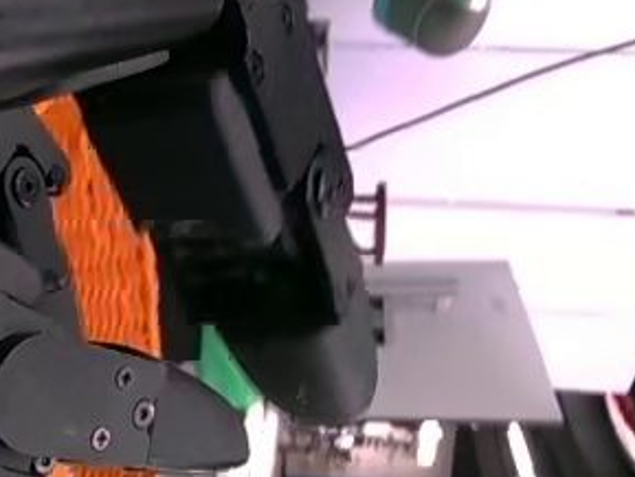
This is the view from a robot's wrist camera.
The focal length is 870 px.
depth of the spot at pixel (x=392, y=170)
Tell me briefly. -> The spot at pixel (x=392, y=170) sits 229.2 centimetres from the camera.
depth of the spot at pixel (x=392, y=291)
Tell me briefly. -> The spot at pixel (x=392, y=291) sits 169.5 centimetres from the camera.
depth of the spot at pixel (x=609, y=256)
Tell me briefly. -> The spot at pixel (x=609, y=256) sits 241.5 centimetres from the camera.
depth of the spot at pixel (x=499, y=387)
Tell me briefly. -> The spot at pixel (x=499, y=387) sits 147.8 centimetres from the camera.
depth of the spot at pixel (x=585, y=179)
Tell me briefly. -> The spot at pixel (x=585, y=179) sits 228.6 centimetres from the camera.
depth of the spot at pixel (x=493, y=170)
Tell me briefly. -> The spot at pixel (x=493, y=170) sits 228.4 centimetres from the camera.
